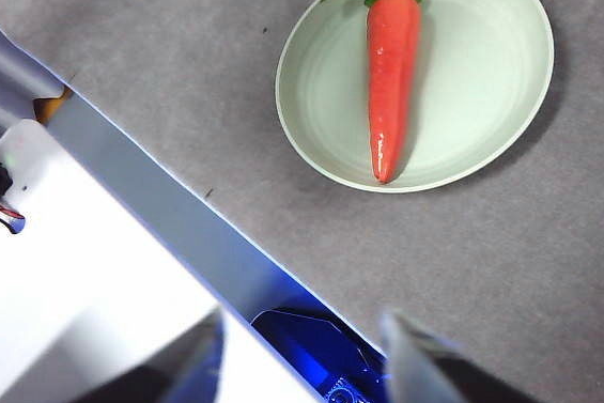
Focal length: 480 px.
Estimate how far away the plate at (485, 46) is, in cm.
33.4
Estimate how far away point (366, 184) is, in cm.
34.2
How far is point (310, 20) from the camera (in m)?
0.39
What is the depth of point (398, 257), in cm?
33.7
